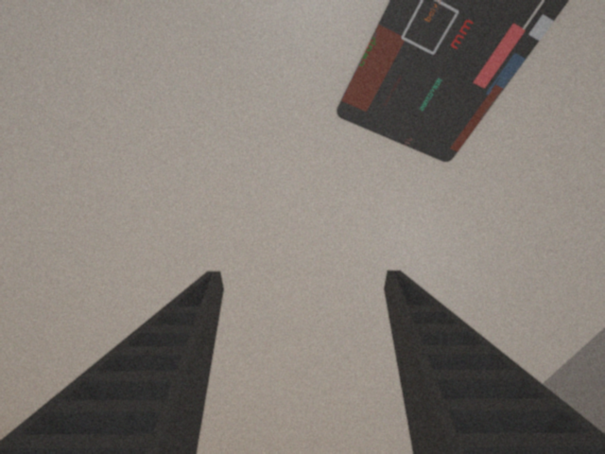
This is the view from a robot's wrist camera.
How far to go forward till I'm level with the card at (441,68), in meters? 0.067 meters.
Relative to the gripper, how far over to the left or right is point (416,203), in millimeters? Right: 51 millimeters.
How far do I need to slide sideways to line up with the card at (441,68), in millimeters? Right: 49 millimeters.
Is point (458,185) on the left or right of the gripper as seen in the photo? Right.
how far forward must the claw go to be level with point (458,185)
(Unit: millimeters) 68 millimeters.
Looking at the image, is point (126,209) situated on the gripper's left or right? Left.
